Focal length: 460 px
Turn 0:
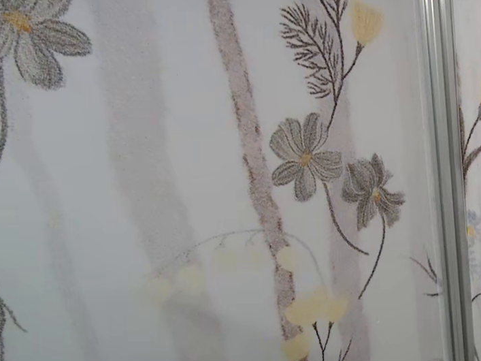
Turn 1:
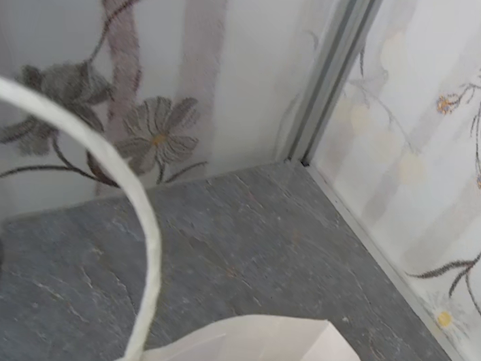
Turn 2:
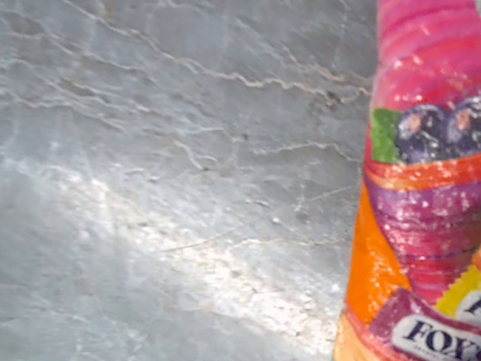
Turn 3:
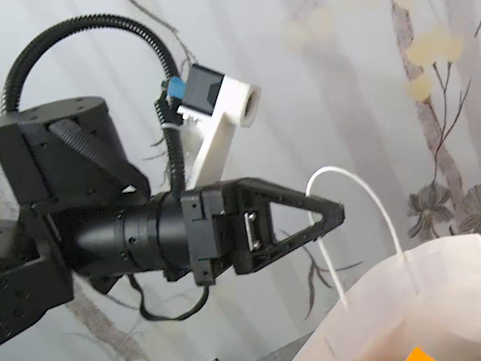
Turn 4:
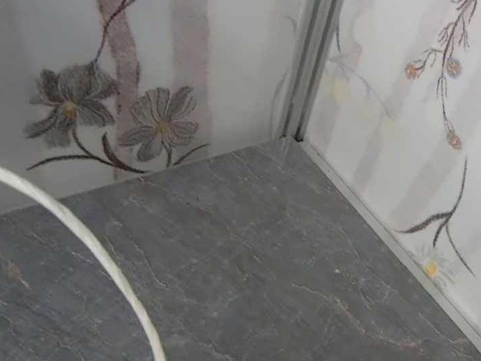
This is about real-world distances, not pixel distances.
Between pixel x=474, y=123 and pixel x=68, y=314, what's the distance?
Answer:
470 millimeters
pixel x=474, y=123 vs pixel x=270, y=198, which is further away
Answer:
pixel x=270, y=198
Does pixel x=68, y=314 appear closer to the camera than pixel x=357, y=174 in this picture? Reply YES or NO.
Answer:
YES
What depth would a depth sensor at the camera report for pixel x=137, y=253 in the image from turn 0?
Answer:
571 millimeters
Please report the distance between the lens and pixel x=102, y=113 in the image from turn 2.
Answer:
142 millimeters
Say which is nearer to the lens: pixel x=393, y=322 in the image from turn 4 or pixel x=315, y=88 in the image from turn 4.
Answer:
pixel x=393, y=322 in the image from turn 4
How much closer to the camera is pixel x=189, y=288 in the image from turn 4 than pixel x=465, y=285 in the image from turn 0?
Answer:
88 millimeters
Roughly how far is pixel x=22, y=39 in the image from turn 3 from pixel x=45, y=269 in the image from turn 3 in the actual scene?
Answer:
348 millimeters
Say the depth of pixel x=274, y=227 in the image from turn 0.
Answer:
599 millimeters
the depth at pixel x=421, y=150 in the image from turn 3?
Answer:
686 millimeters
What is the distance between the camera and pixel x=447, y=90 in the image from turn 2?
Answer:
86 millimeters
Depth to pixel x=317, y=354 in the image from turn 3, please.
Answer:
362 millimeters
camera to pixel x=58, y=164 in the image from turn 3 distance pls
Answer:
377 millimeters
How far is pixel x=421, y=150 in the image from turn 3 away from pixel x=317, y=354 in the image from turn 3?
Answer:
430 millimeters
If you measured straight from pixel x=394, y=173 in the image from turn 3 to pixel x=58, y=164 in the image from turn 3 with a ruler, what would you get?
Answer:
479 millimeters
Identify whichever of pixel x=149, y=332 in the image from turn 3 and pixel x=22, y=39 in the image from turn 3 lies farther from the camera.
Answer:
pixel x=149, y=332 in the image from turn 3
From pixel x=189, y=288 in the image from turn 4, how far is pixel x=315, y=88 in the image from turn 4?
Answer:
344 millimeters
